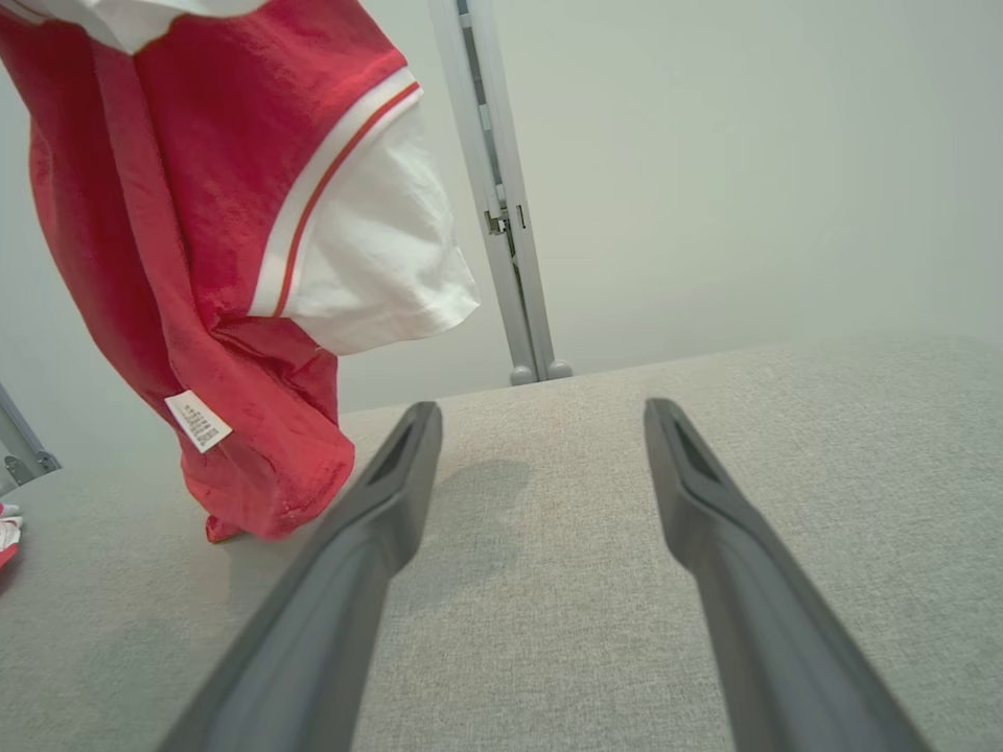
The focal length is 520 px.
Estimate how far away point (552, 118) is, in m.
0.72
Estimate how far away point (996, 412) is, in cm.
34.3
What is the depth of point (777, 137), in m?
0.70
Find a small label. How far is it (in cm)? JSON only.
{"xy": [200, 420], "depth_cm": 23.0}
